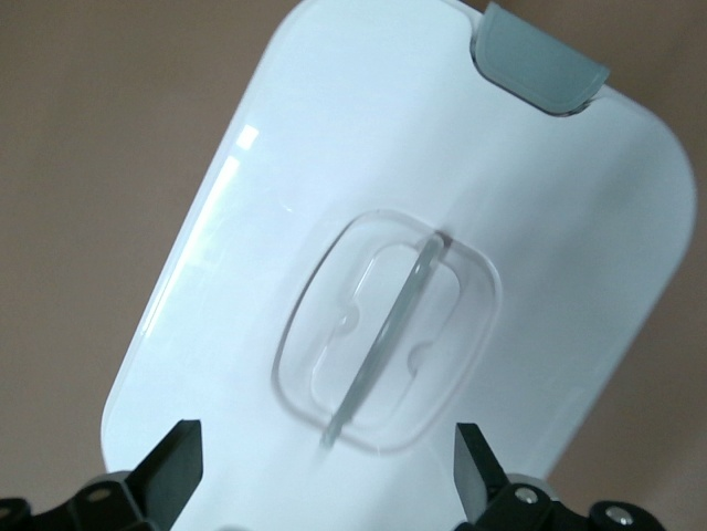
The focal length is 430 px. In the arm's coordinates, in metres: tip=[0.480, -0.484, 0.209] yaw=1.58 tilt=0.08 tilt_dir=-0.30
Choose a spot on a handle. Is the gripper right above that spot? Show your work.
Handle: at (387, 333)
Going straight down, the gripper lands at: (341, 361)
Offset right in the picture ~ 0.025 m
Offset up in the picture ~ 0.016 m
Picture right, in the arm's axes = (cos(yaw), sin(yaw)) = (cos(1.58), sin(1.58)) = (-0.009, 1.000)
Picture up, in the arm's axes = (-sin(yaw), cos(yaw)) = (-1.000, -0.009)
Move = offset right * picture right + offset up * picture up = 0.025 * (-0.009, 1.000) + 0.016 * (-1.000, -0.009) = (-0.016, 0.025) m
New position = tip + move = (0.480, -0.484) + (-0.016, 0.025) = (0.464, -0.459) m
Distance to move = sqrt((-0.016)**2 + 0.025**2) = 0.030 m
Lined up (within 0.02 m)? 0.030 >= 0.02, so no
